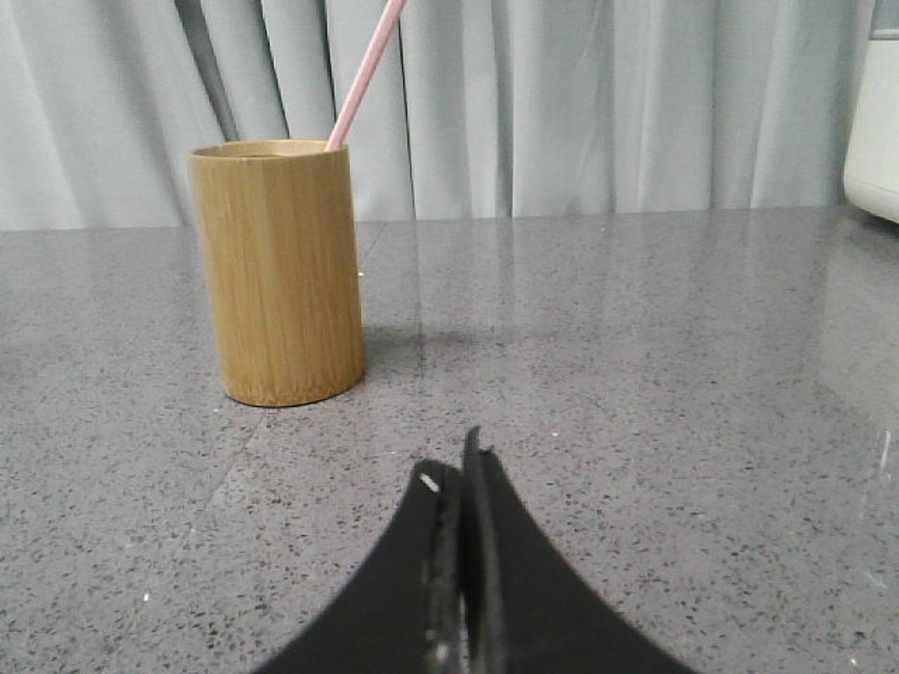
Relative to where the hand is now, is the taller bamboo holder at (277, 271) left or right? Easy: left.
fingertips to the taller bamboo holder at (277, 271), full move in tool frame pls Move 3.4 inches left, 1.0 inches down and 9.0 inches forward.
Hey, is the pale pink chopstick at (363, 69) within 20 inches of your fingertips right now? yes
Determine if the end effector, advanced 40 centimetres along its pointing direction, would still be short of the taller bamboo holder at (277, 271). no
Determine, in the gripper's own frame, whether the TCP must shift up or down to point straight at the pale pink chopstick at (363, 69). In the gripper's own frame, pointing straight at the pale pink chopstick at (363, 69) requires the gripper to move up.
